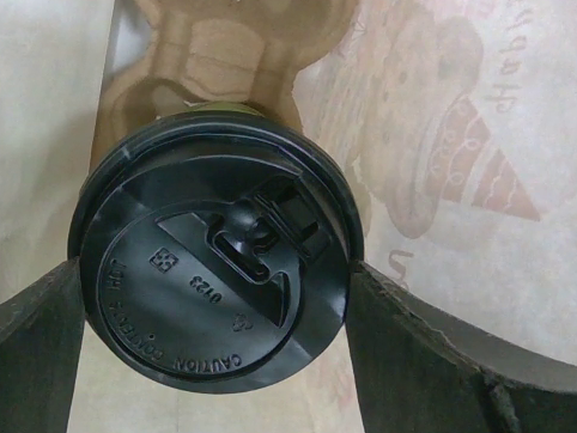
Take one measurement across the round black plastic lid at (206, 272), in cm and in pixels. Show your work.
Physical size ≈ 8.3 cm
Edge pixels: (175, 387), (250, 116)
Size in the image = √((250 - 175)² + (387 - 116)²) = 281 px
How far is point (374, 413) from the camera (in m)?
0.118
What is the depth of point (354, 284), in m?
0.133
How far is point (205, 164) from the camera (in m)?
0.131
